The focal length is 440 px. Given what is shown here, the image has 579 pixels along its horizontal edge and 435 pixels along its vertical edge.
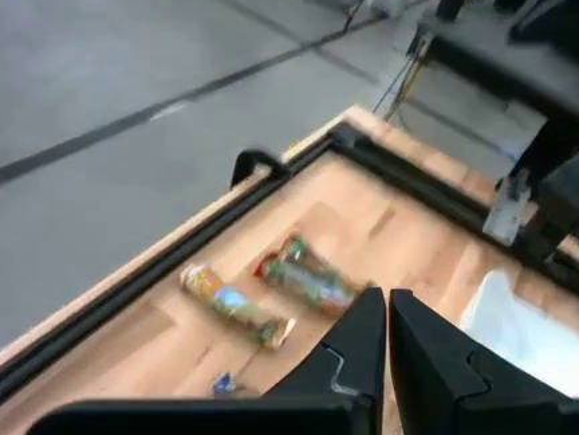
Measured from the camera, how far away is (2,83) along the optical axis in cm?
207.0

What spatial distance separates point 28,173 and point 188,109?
788 millimetres

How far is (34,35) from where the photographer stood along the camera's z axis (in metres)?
2.40

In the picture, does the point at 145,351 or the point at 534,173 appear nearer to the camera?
the point at 145,351

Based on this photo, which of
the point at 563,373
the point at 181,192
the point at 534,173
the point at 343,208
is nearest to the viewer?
the point at 563,373

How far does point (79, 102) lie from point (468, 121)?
2.33 m

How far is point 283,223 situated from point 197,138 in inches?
63.50

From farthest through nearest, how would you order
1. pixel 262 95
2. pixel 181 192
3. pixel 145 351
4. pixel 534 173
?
pixel 262 95
pixel 181 192
pixel 534 173
pixel 145 351

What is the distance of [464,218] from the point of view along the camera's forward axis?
65.6 cm

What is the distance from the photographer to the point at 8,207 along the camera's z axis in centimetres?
159.9

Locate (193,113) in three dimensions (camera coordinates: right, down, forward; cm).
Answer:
(-46.2, -51.0, 223.4)

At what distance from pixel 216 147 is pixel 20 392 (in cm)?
176.5

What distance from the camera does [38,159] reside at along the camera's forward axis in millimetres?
1789

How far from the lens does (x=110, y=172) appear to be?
5.962ft

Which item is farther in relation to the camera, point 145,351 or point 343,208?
point 343,208

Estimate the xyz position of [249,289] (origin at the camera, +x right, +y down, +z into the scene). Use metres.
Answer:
(-0.043, 0.081, 0.498)

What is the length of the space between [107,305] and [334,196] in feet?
1.12

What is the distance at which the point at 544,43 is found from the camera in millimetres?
1005

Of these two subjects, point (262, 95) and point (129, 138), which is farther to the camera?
point (262, 95)

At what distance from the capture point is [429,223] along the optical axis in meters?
0.65

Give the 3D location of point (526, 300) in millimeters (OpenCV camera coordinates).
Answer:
(338, 118, 577)

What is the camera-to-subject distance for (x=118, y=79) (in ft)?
7.53

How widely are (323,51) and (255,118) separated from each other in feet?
3.69
